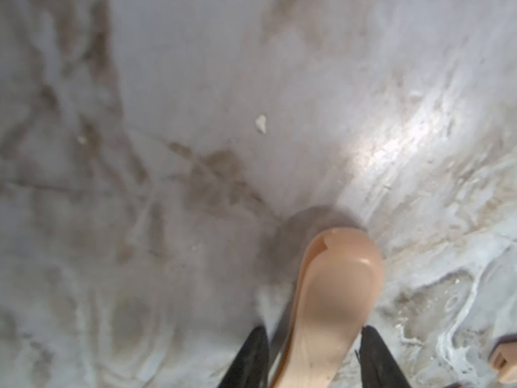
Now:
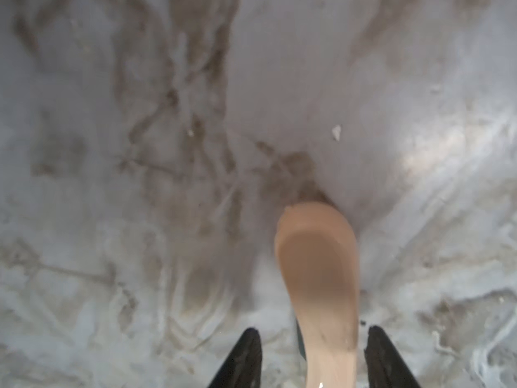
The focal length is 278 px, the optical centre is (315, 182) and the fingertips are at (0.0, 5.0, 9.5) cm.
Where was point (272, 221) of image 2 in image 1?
[203, 233]
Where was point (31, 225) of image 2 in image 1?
out of view
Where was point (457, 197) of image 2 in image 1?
[401, 182]
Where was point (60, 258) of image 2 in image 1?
out of view
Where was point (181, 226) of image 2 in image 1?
[92, 254]
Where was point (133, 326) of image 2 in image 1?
[54, 383]
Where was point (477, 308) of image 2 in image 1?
[435, 293]
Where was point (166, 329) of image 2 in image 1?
[98, 378]
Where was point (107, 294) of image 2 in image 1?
[10, 350]
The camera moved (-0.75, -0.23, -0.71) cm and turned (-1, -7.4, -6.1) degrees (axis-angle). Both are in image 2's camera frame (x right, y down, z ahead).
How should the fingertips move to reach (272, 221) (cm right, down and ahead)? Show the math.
Same point in image 1: (203, 233)
Lens distortion: small
With the camera's turn undone = (203, 233) rotated by (1, 7.4, 6.1) degrees = (239, 216)
Shift in x = 239 - 272 = -33 px
Pixels from centre = 239 - 315 = -76 px
Depth = (focal length * move right - pixels from centre * move ahead) / shift = (278 * (-0.75) - (-76) * (-0.71)) / (-33) = (-208.5 - 53.96) / (-33) = -262.46 / (-33) = 8.0 cm
Right of the camera = (x - centre x) * depth / focal length = (272 - 315) * 8.0 / 278 = -1.2 cm
Down from the camera = (y - centre y) * depth / focal length = (221 - 182) * 8.0 / 278 = 1.1 cm
From the fingertips = (right, down, depth) - fingertips = (-1.2, 1.1, 8.0) - (0.0, 5.0, 9.5) = (-1.2, -3.9, -1.5) cm
Is that point where the fingertips would close? no
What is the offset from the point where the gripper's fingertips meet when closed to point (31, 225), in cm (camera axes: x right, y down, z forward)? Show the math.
Same point in image 1: out of view, so can't triangulate
Estimated depth ≈ 8.4 cm
Right of the camera = (x - centre x) * depth / focal length = (31 - 315) * 8.4 / 278 = -8.6 cm
Down from the camera = (y - centre y) * depth / focal length = (225 - 182) * 8.4 / 278 = 1.3 cm
From the fingertips = (right, down, depth) - fingertips = (-8.6, 1.3, 8.4) - (0.0, 5.0, 9.5) = (-8.6, -3.7, -1.1) cm
Is that point where the fingertips would close? no
